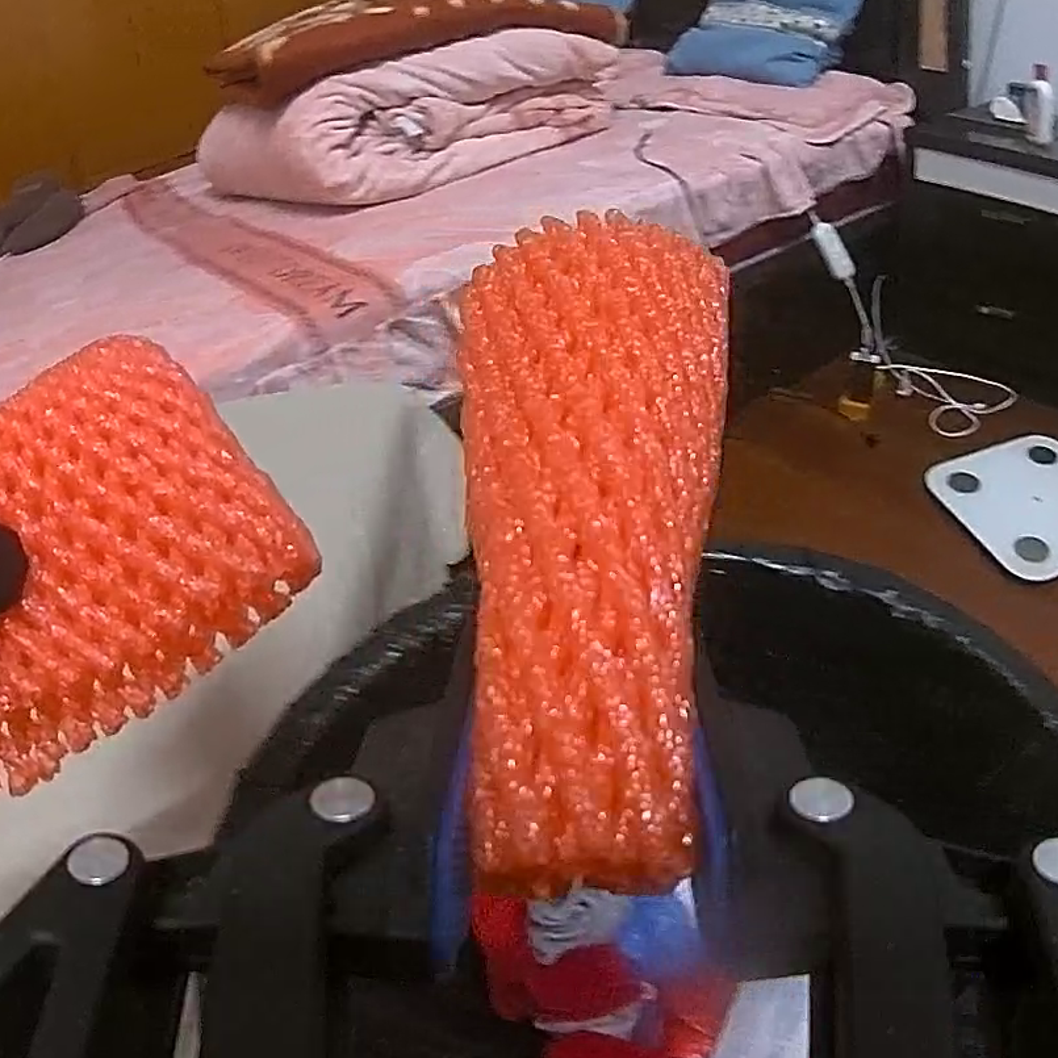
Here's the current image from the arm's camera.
Width across the bumpy orange bubble wrap at (594, 325), please. (Unit: mm)
30 millimeters
